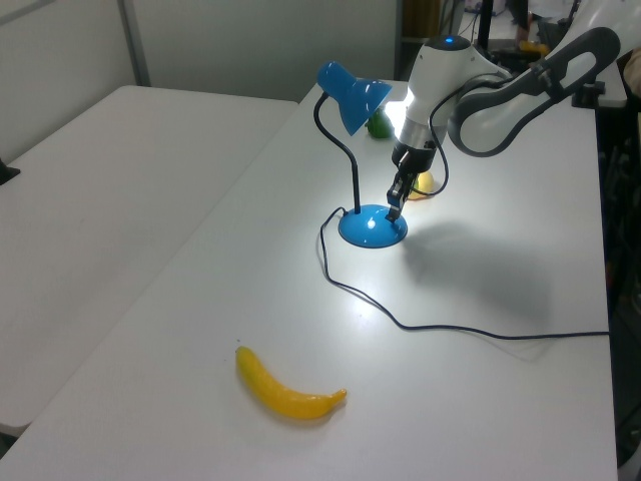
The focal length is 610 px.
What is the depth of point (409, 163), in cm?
107.2
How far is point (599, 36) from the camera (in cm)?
82.1
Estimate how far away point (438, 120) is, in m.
1.009
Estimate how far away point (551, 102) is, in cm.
87.3
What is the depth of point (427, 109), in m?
0.998
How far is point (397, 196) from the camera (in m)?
1.092
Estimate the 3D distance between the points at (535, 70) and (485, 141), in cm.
11.9
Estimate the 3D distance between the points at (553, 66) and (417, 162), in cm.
28.9
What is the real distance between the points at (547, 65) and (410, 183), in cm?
33.7
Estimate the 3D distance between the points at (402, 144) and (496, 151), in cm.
18.9
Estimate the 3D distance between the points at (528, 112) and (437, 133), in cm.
17.7
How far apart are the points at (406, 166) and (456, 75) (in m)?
0.186
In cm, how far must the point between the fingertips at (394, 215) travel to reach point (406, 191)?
7.1
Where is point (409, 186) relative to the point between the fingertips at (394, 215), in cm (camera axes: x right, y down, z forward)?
1.9, -5.0, -7.5
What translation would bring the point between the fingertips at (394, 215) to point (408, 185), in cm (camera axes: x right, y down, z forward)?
1.7, -5.2, -7.5
